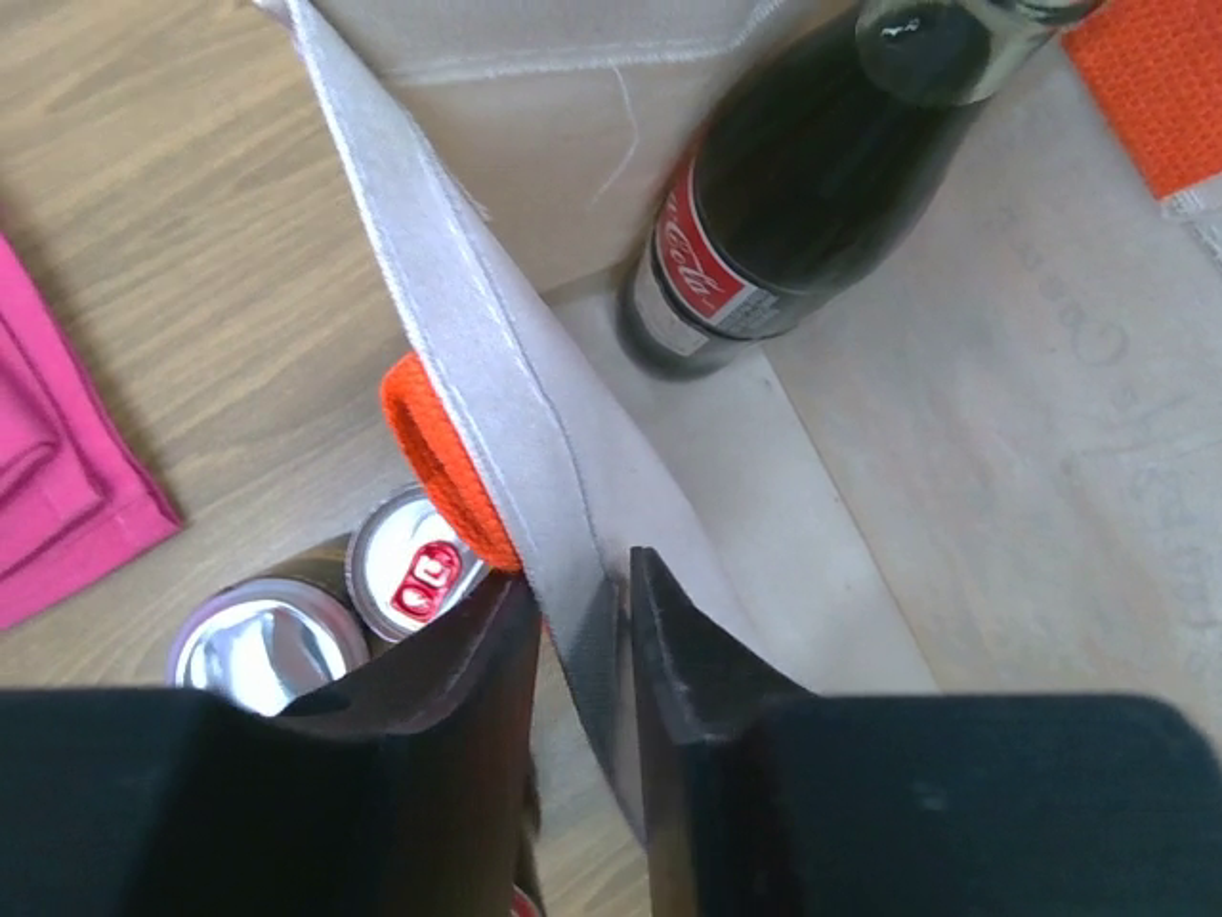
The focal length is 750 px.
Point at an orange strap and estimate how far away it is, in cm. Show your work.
Location: (422, 428)
Opposite edges: (392, 369), (494, 566)
Apparent size = sqrt((494 - 392)^2 + (566 - 369)^2) = 222 px
Physical size ≈ 3.7 cm
Depth = focal length * physical size / apparent size = 750 * 3.7 / 222 = 12.5 cm
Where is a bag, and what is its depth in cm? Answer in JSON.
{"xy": [974, 453], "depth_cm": 27.2}
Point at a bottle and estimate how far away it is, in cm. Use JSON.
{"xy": [816, 163], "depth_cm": 16.5}
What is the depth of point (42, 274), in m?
0.337
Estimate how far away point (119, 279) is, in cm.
34.2
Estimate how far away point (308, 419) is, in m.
0.351
